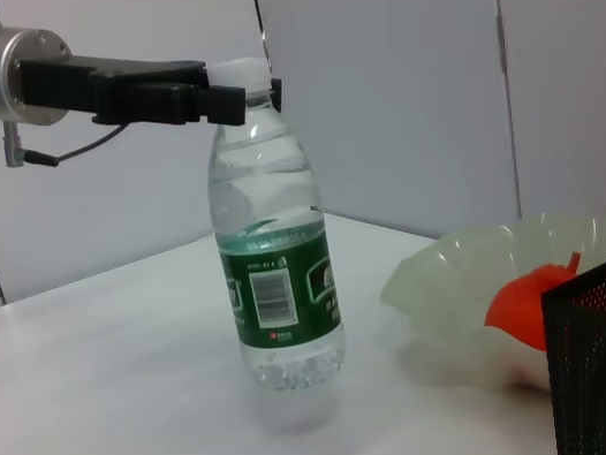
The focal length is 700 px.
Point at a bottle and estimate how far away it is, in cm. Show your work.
Position in the image: (263, 190)
Edges: (235, 61), (303, 387)
Apparent size = sqrt((303 - 235)**2 + (387 - 61)**2) = 333 px
Physical size ~ 18.9 cm
Distance = focal length * physical size / apparent size = 700 * 18.9 / 333 = 39.7 cm
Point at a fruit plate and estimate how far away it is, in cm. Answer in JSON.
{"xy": [445, 288], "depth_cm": 52.1}
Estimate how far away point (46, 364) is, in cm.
62.3
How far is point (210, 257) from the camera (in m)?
0.836
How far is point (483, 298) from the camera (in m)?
0.529
